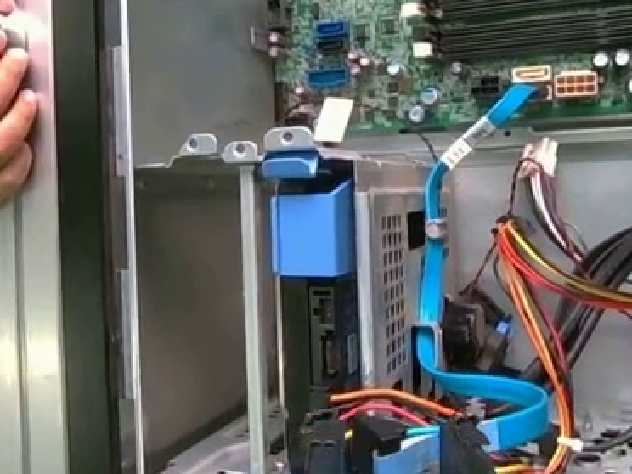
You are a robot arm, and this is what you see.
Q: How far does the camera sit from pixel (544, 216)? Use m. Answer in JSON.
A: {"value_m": 0.306}
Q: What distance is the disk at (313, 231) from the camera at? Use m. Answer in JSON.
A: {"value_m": 0.218}
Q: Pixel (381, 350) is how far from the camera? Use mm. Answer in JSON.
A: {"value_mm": 234}
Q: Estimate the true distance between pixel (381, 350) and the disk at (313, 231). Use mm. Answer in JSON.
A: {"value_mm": 50}
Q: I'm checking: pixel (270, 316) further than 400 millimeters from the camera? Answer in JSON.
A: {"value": false}
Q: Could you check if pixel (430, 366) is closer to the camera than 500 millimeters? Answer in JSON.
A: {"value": true}
